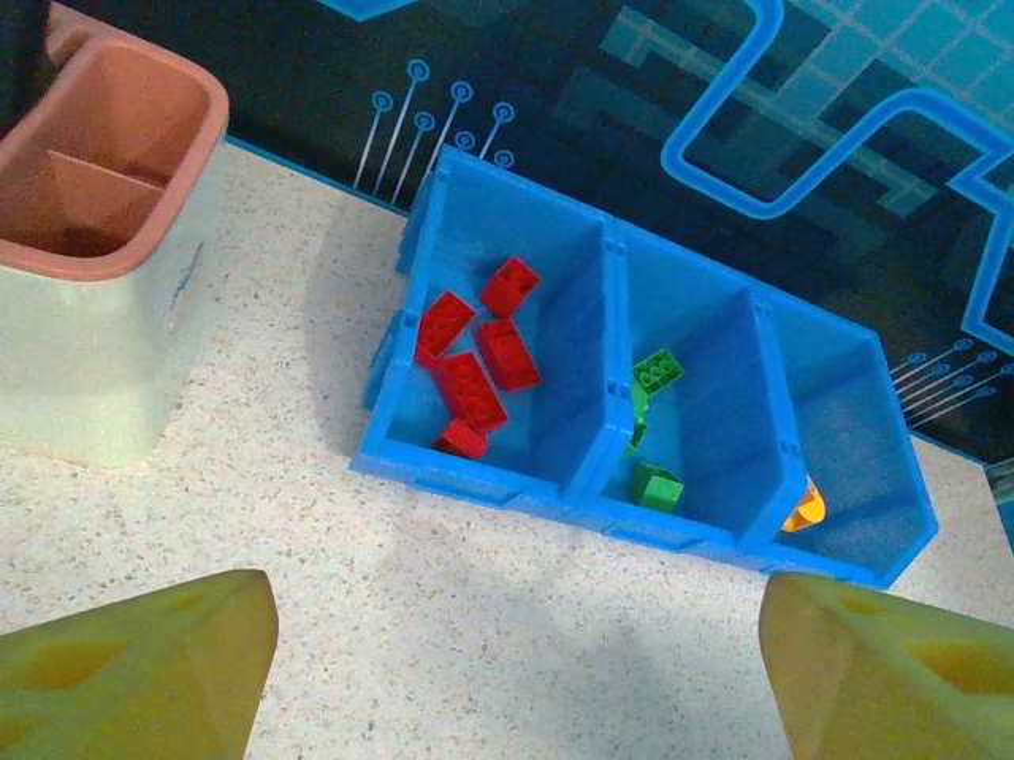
Which would a vertical shutter slit moving right-to-left across the frame expose last, the red lego at (498,339) or the green lego at (656,490)?
the red lego
A scanner reads this picture one horizontal line at a time, beginning with the bottom line. Which of the green lego at (656,490) or the red lego at (498,339) does it reach first?
the green lego
Which side of the green lego at (656,490) would I tap, left or right as seen in the image, to move it farther from the red lego at (498,339)?
left
Reading the photo as a north-up map, which of the red lego at (498,339) or the green lego at (656,490) would you reach first when walking in from its southern edge?
the green lego
Facing the lens head-on, would the blue bin at (783,396) be off to your right or left?
left
To move the blue bin at (783,396) closer to the middle of the picture, which way would it have to go, left or right?
left
